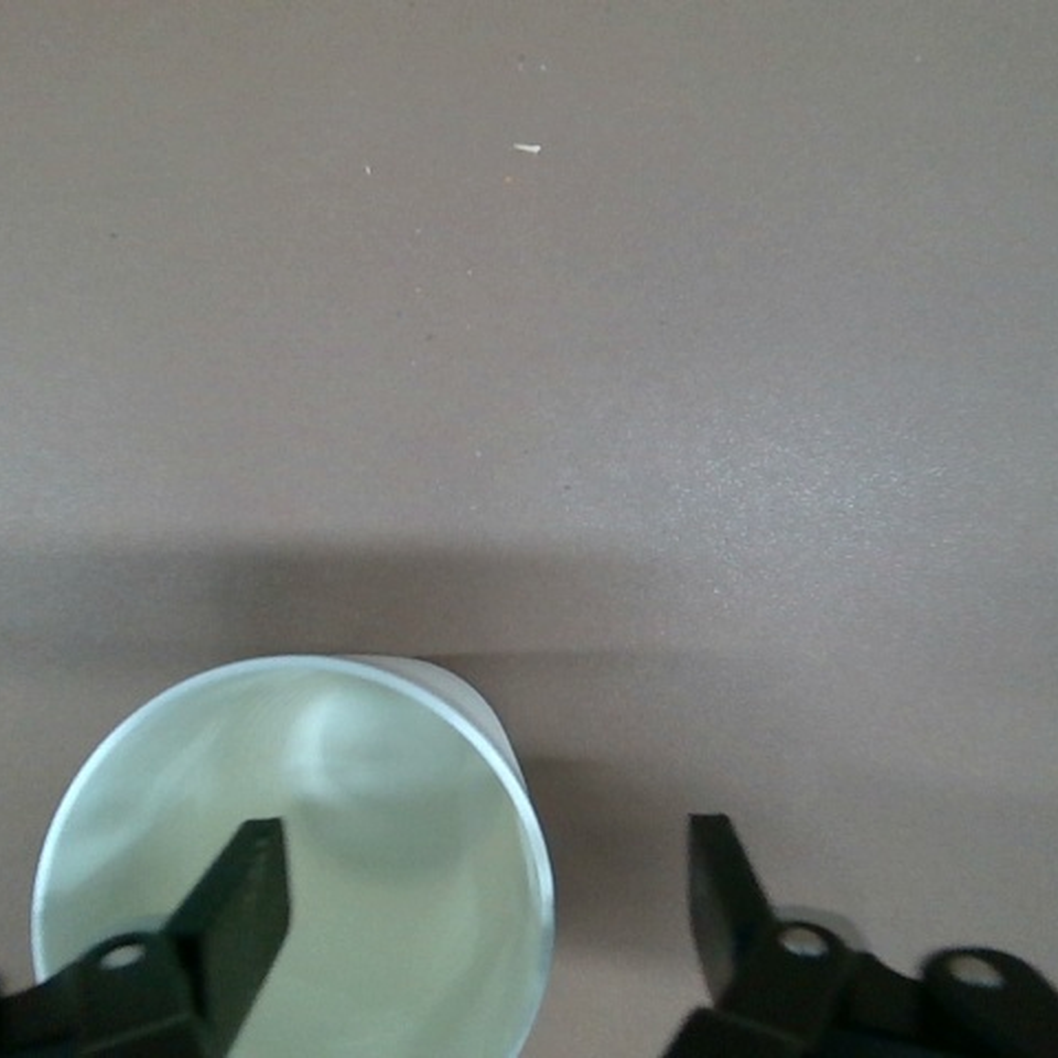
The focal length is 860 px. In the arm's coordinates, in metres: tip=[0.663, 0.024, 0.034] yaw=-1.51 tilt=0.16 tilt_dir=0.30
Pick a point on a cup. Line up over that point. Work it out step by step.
Cup: pixel (417, 948)
Where the gripper would land: (500, 798)
Offset right in the image ≈ -0.018 m
Offset up in the image ≈ -0.030 m
Image right, in the arm's axes = (cos(yaw), sin(yaw)) = (cos(-1.51), sin(-1.51)) = (0.061, -0.998)
Image up, in the arm's axes = (-sin(yaw), cos(yaw)) = (0.998, 0.061)
Move = offset right · image right + offset up · image up = -0.018 · (0.061, -0.998) + (-0.030) · (0.998, 0.061) = (-0.031, 0.016) m
New position = tip + move = (0.663, 0.024) + (-0.031, 0.016) = (0.632, 0.040) m
Distance to move = √((-0.031)² + 0.016²) = 0.035 m
Lined up already (within 0.02 m)? 0.035 ≥ 0.02, so no
